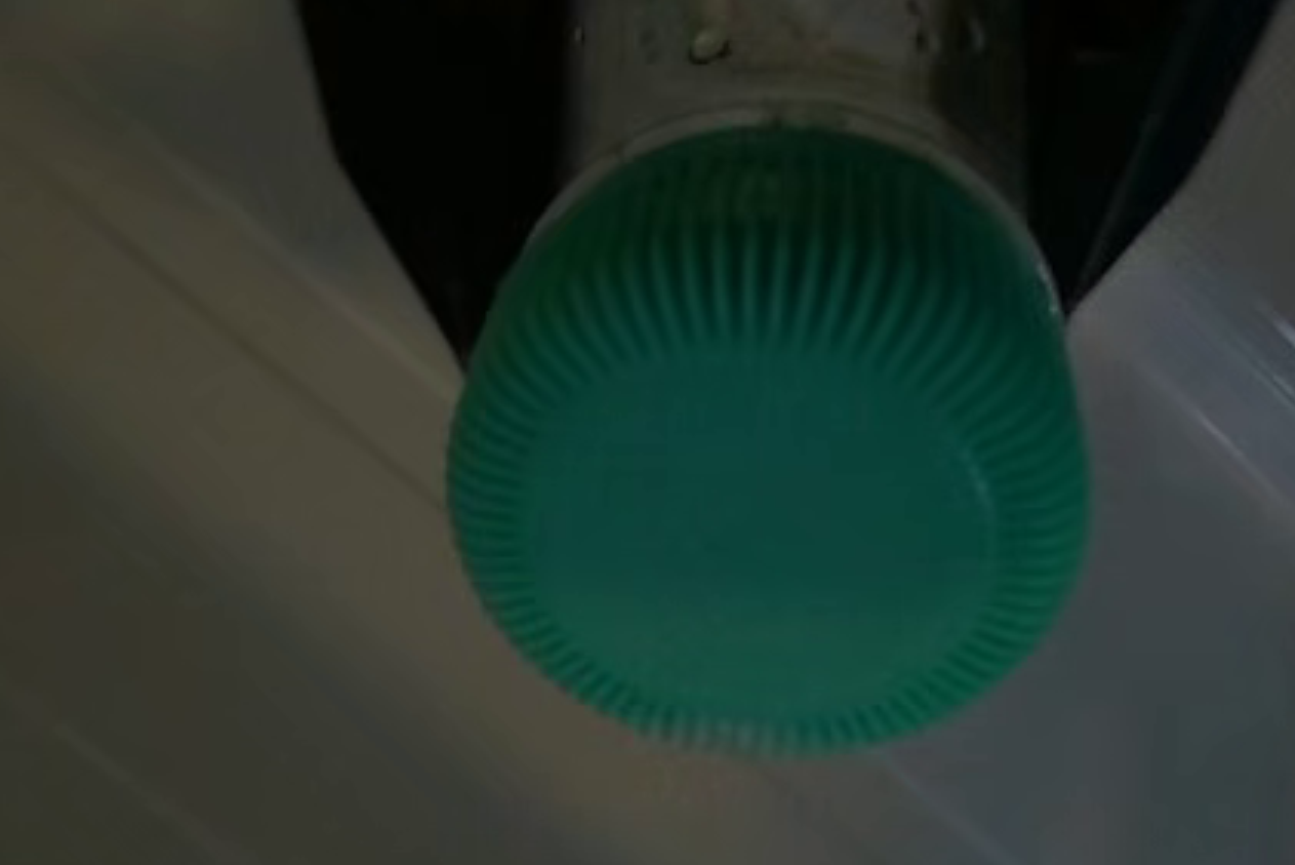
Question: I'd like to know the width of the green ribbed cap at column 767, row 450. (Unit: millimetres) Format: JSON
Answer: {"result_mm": 34}

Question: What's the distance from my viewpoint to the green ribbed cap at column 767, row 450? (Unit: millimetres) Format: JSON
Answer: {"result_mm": 64}

